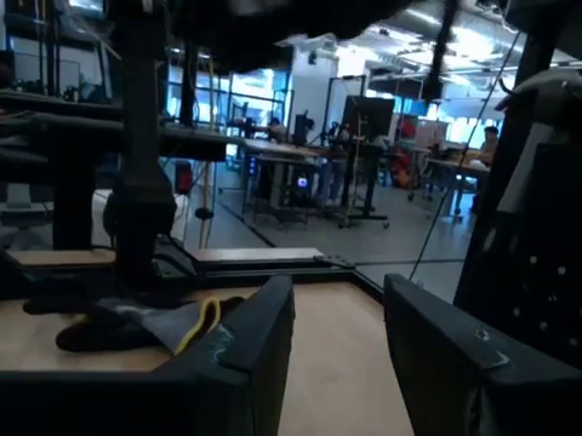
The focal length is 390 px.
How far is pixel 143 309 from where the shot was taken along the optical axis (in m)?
0.47

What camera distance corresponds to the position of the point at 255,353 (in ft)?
0.21

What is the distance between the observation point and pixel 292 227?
396.9 centimetres

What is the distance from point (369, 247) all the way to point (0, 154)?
3198 mm

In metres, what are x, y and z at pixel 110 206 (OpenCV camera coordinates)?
(-0.246, -0.016, 0.543)

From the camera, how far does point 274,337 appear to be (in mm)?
77

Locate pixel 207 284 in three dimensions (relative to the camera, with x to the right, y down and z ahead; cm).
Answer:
(-12.5, 10.0, 59.9)

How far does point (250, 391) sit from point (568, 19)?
473 mm

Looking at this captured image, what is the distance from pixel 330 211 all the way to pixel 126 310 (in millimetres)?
4071

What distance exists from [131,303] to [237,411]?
0.48 metres

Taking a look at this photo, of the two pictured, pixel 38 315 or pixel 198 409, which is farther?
pixel 38 315

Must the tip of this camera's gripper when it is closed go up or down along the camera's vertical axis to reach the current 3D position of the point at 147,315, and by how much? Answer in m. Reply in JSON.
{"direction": "down", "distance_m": 0.092}

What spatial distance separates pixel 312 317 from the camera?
1.820 ft

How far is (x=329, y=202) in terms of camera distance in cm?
458.2

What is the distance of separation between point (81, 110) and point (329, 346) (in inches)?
30.41

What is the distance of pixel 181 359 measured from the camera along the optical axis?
0.06 m

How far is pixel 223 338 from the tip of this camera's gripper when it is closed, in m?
0.05

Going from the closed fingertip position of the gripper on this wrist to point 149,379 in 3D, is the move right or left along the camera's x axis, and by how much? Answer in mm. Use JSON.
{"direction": "left", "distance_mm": 26}

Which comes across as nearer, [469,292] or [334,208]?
[469,292]

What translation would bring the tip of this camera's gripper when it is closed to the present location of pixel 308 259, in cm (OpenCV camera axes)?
(2.0, 5.9, 63.2)

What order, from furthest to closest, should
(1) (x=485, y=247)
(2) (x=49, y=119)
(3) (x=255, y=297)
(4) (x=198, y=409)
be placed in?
(2) (x=49, y=119) → (1) (x=485, y=247) → (3) (x=255, y=297) → (4) (x=198, y=409)

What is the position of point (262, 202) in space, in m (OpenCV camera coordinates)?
(-0.317, -0.171, 4.447)

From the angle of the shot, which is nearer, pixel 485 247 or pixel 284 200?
pixel 485 247

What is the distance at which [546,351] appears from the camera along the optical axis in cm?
40.4

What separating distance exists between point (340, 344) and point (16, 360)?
0.35 meters

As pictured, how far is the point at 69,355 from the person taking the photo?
1.322 feet

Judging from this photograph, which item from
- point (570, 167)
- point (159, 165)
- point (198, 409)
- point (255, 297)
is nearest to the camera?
point (198, 409)
